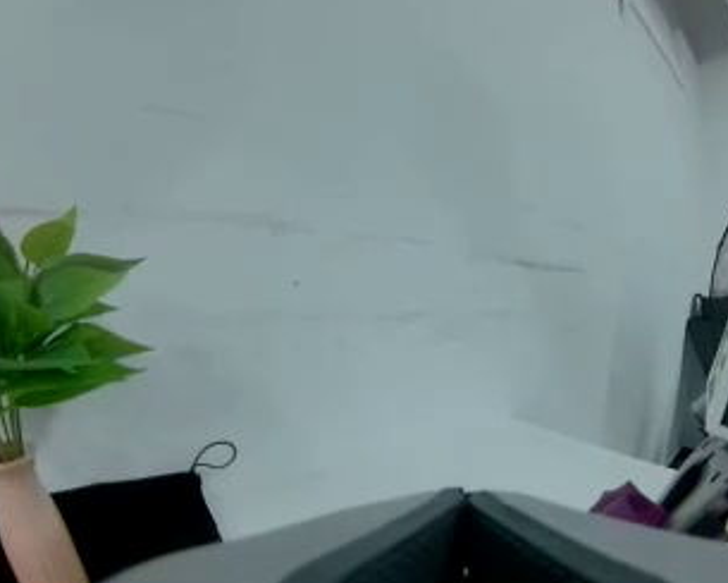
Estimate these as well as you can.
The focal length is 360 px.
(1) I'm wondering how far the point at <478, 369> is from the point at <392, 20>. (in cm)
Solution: 57.9
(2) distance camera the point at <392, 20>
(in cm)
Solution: 47.9
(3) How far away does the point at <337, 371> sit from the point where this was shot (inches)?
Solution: 18.5
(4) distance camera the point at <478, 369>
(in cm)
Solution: 59.0
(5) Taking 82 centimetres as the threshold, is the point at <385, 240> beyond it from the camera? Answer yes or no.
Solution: No.
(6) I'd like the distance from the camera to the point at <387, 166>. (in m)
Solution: 0.491
